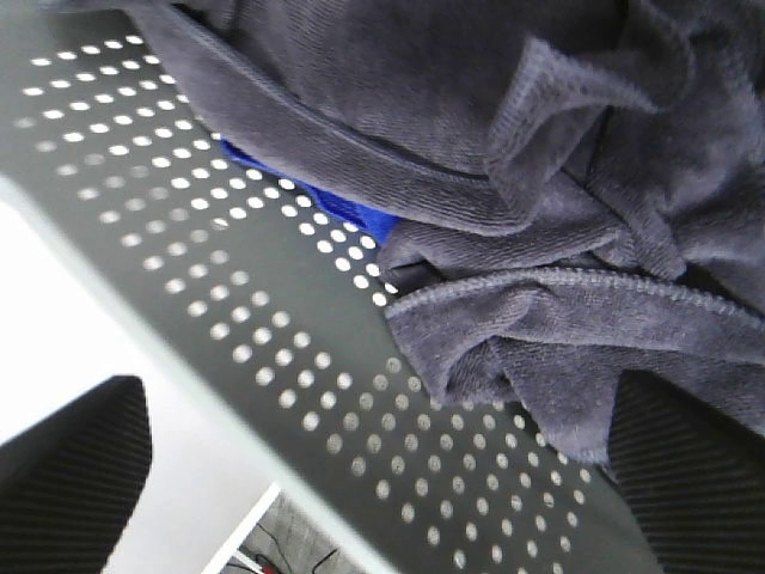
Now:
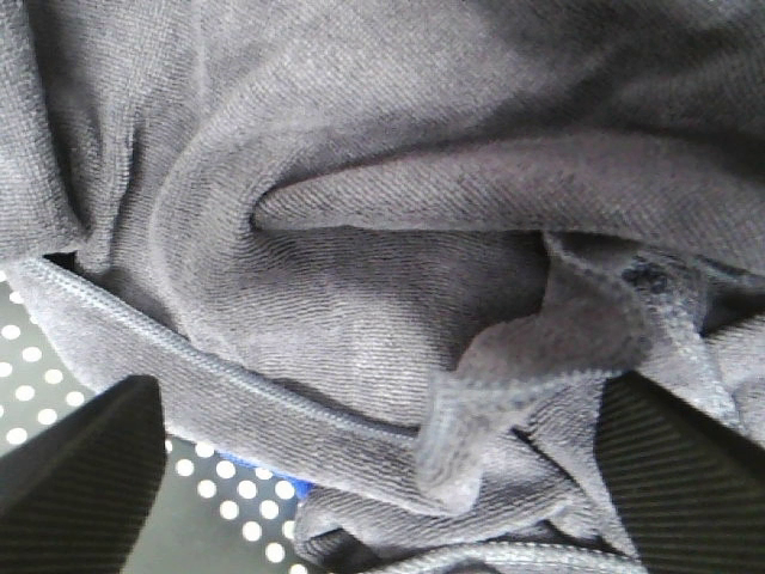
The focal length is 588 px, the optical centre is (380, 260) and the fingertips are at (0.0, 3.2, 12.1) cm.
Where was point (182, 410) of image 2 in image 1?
[294, 152]
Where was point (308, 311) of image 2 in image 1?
[403, 72]
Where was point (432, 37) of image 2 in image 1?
out of view
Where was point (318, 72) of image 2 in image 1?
out of view
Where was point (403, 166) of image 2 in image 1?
out of view
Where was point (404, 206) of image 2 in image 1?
out of view
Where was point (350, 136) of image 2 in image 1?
out of view
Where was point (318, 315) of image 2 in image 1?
[411, 76]
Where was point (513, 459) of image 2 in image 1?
[570, 201]
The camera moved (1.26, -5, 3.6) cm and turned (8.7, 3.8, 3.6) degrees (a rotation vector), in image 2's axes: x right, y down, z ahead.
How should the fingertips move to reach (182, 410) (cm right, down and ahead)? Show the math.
In image 1: (294, 152)
Lens distortion: small
Without the rotation = (294, 152) rotated by (-8.7, -3.8, -3.6) degrees = (251, 248)
Shift in y = 248 − 410 = -162 px
Pixels from centre = 248 − 260 = -12 px
Depth = (focal length × move down − pixels from centre × move ahead) ÷ shift = (588 × (-5) − (-12) × 3.6) ÷ (-162) = (-2940 − (-43.2)) ÷ (-162) = -2896.8 ÷ (-162) = 17.9 cm
Right of the camera = (x − centre x) × depth ÷ focal length = (182 − 380) × 17.9 ÷ 588 = -6.0 cm
Down from the camera = (y − centre y) × depth ÷ focal length = (410 − 260) × 17.9 ÷ 588 = 4.6 cm
From the fingertips = (right, down, depth) − fingertips = (-6.0, 4.6, 17.9) − (0.0, 3.2, 12.1) = (-6.0, 1.4, 5.8) cm
Between the fingers? no
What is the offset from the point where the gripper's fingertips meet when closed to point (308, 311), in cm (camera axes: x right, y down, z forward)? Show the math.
In image 1: (403, 72)
Lens distortion: small
Without the rotation = (403, 72) rotated by (-8.7, -3.8, -3.6) degrees = (355, 167)
Shift in y = 167 − 311 = -144 px
Pixels from centre = 167 − 260 = -93 px
Depth = (focal length × move down − pixels from centre × move ahead) ÷ shift = (588 × (-5) − (-93) × 3.6) ÷ (-144) = (-2940 − (-334.8)) ÷ (-144) = -2605.2 ÷ (-144) = 18.1 cm
Right of the camera = (x − centre x) × depth ÷ focal length = (308 − 380) × 18.1 ÷ 588 = -2.2 cm
Down from the camera = (y − centre y) × depth ÷ focal length = (311 − 260) × 18.1 ÷ 588 = 1.6 cm
From the fingertips = (right, down, depth) − fingertips = (-2.2, 1.6, 18.1) − (0.0, 3.2, 12.1) = (-2.2, -1.6, 6.0) cm
Between the fingers? no
